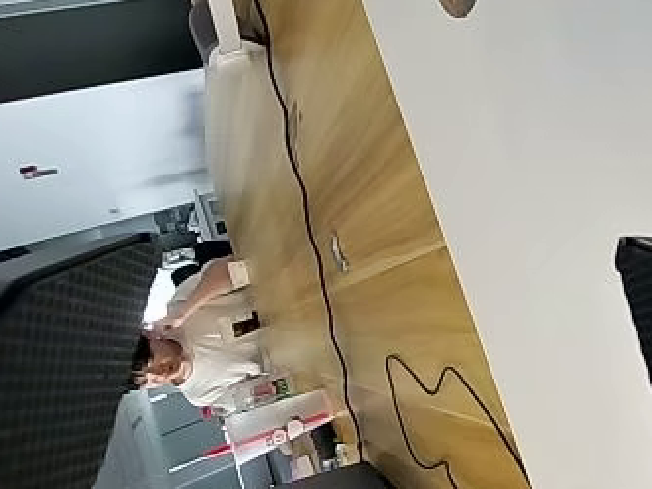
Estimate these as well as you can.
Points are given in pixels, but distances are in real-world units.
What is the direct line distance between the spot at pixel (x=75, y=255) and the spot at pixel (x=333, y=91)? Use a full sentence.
The spot at pixel (x=75, y=255) and the spot at pixel (x=333, y=91) are 48.8 cm apart.
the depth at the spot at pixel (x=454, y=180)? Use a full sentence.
The spot at pixel (x=454, y=180) appears at a camera distance of 36.1 cm.
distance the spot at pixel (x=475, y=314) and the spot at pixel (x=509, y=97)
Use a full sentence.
The distance of the spot at pixel (x=475, y=314) from the spot at pixel (x=509, y=97) is about 15.5 cm.
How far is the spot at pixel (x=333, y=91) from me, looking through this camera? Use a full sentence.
In camera coordinates, the spot at pixel (x=333, y=91) has a depth of 54.4 cm.
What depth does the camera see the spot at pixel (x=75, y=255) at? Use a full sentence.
The depth at the spot at pixel (x=75, y=255) is 7.9 cm.
